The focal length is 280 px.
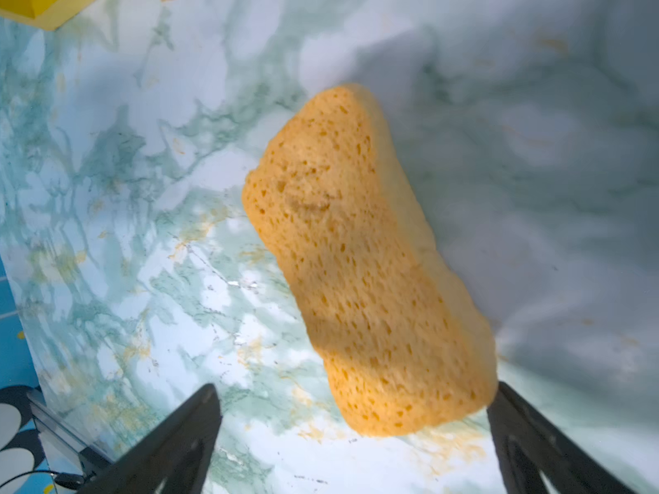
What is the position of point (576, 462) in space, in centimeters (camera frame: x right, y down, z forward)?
(5.4, 4.4, 5.9)

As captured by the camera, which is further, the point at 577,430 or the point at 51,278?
the point at 51,278

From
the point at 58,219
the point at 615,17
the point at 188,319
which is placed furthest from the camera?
the point at 58,219

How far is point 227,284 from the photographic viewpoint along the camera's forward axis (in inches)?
7.06

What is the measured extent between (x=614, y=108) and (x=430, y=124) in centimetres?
5.3

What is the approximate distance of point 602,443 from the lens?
9.7 cm

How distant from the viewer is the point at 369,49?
0.108 m

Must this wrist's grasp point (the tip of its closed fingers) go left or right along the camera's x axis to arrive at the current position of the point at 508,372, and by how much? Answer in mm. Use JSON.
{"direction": "right", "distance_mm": 66}

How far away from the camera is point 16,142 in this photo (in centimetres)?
29.1

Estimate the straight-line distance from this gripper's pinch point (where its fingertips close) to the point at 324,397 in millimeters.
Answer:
71

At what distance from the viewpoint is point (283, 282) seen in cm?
15.6

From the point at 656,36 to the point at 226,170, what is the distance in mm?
174

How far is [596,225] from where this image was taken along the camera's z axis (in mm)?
85

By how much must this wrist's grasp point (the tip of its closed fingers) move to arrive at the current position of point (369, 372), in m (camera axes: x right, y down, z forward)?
(0.008, -0.009, -0.002)

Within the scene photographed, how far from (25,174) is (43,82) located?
0.109 metres

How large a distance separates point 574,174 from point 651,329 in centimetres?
5.3

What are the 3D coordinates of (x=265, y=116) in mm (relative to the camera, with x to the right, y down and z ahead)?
(-31, -61, 139)

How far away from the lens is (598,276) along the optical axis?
87mm

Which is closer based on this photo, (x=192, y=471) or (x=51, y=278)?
(x=192, y=471)

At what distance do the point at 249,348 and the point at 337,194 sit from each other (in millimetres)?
131

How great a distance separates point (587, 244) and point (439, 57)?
0.258 ft

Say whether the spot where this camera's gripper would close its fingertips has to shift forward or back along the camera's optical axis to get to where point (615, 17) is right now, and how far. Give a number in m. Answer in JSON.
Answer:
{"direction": "back", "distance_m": 0.023}

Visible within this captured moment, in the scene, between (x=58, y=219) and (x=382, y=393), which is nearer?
(x=382, y=393)

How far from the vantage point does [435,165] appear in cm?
10.5

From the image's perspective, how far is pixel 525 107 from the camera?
8.8 centimetres

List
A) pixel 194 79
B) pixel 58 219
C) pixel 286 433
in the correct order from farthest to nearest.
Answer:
pixel 58 219
pixel 286 433
pixel 194 79

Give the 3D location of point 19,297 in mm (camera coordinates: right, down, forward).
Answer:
(-413, 63, 396)
